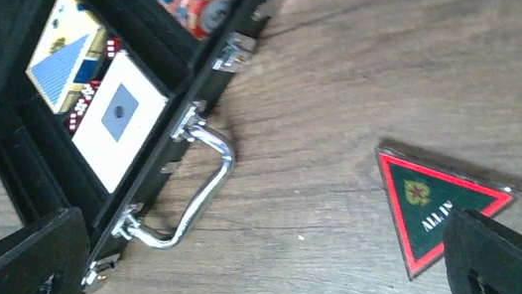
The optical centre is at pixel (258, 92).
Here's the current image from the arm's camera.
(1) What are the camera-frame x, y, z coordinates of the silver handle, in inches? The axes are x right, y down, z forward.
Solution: [-3.7, 3.8, 10.9]
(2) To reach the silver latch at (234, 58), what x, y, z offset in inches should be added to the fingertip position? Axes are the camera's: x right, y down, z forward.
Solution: [-0.6, -2.2, 5.6]
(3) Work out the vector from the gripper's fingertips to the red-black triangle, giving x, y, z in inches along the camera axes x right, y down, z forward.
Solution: [3.1, 0.5, 3.7]
